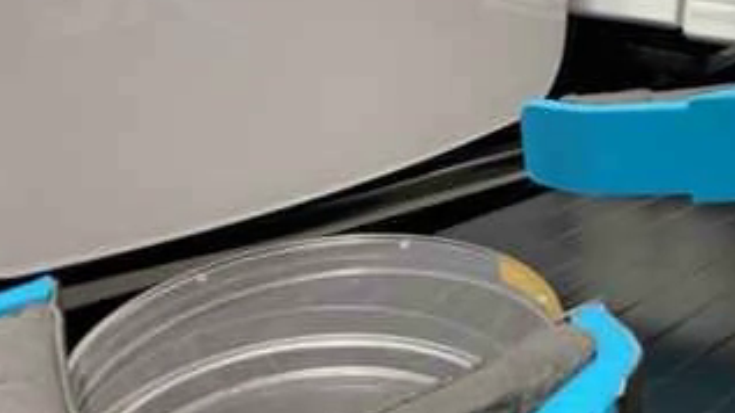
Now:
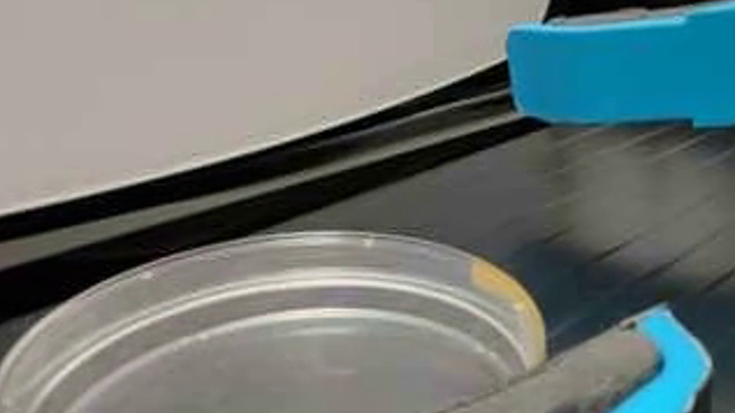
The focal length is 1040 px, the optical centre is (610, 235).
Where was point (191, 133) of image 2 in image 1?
[225, 192]
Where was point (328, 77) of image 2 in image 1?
[352, 139]
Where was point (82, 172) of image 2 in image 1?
[125, 228]
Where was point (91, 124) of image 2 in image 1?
[136, 184]
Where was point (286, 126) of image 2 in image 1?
[312, 184]
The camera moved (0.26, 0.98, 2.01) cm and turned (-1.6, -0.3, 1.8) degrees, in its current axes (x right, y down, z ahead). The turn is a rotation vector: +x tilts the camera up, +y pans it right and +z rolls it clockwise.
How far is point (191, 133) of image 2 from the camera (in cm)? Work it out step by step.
Match in image 1: (225, 192)
Lens distortion: small
With the camera's turn undone = (225, 192) rotated by (1.6, 0.3, -1.8) degrees = (229, 175)
Parallax in y = 175 - 133 = 42 px
Pixels from centre = 175 - 235 = -60 px
Depth = (focal length * move down - pixels from centre * move ahead) / parallax = (1040 * 0.98 - (-60) * 2.01) / 42 = (1019.2 - (-120.6)) / 42 = 1139.8 / 42 = 27.1 cm
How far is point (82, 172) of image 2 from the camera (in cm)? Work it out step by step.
Match in image 1: (125, 228)
Lens distortion: small
With the camera's turn undone = (125, 228) rotated by (1.6, 0.3, -1.8) degrees = (131, 214)
Parallax in x = 131 - 82 = 49 px
Pixels from centre = 131 - 610 = -479 px
Depth = (focal length * move right - pixels from centre * move ahead) / parallax = (1040 * 0.26 - (-479) * 2.01) / 49 = (270.4 - (-962.79)) / 49 = 1233.19 / 49 = 25.2 cm
